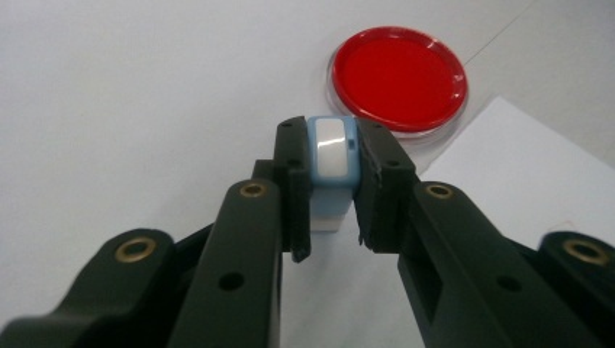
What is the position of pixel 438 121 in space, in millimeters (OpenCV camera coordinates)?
(68, -27, 162)

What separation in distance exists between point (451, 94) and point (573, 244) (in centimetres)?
12.4

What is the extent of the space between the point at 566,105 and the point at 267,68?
0.595 feet

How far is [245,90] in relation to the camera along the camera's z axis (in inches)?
7.25

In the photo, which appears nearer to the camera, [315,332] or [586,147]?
[315,332]

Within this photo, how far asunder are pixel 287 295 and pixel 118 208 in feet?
0.299

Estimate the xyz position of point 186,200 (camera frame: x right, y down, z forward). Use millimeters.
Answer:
(-58, 13, 153)

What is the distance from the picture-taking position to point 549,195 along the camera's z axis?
0.159 metres

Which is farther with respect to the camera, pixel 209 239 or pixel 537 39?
pixel 537 39

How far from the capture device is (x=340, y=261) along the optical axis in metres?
0.142

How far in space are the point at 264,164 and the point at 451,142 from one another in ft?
0.391

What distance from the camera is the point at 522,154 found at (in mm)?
170

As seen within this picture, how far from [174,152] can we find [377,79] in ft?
0.385

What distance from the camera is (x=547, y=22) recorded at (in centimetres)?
22.1

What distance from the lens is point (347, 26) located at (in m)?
0.212

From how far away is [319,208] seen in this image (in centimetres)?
11.5

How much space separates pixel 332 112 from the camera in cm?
17.9

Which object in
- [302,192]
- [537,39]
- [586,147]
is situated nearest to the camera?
[302,192]

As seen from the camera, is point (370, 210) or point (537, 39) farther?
point (537, 39)

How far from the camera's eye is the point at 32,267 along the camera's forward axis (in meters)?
0.136

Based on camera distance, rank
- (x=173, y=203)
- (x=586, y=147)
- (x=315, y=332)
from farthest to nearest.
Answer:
1. (x=586, y=147)
2. (x=173, y=203)
3. (x=315, y=332)

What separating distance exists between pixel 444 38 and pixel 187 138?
17.7 cm

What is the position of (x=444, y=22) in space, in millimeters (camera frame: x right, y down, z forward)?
(97, -105, 217)
